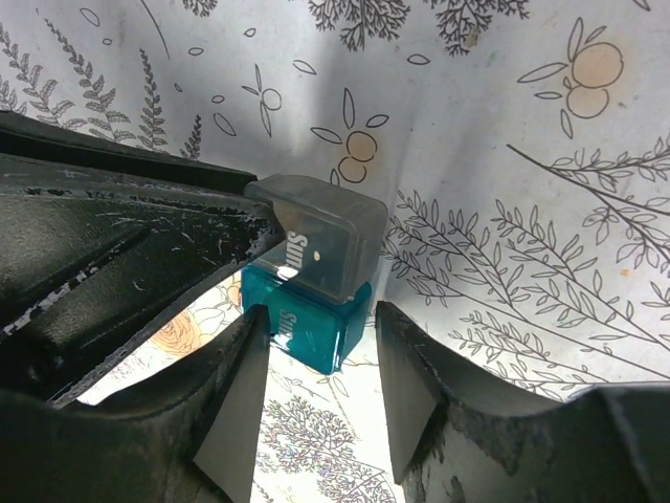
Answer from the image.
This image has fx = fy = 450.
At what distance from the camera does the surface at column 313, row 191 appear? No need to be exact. 13 cm, roughly.
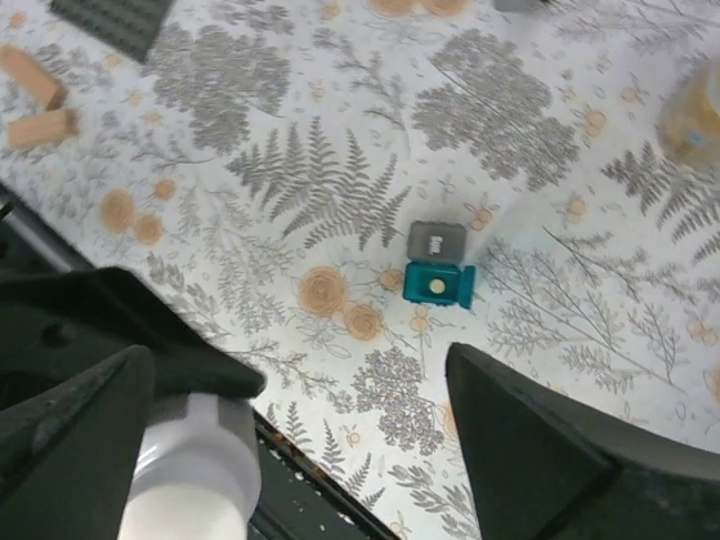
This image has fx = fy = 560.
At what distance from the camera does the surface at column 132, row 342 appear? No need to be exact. 20 cm, roughly.
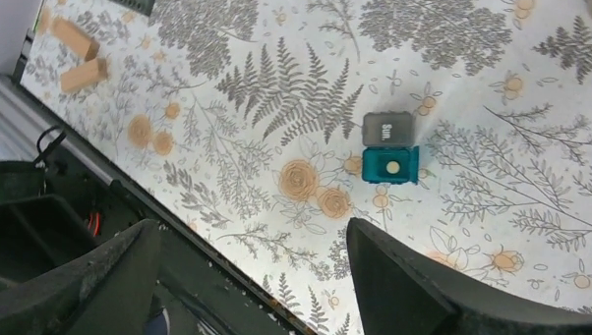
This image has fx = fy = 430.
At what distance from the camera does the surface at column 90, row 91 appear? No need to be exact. 53 cm, roughly.
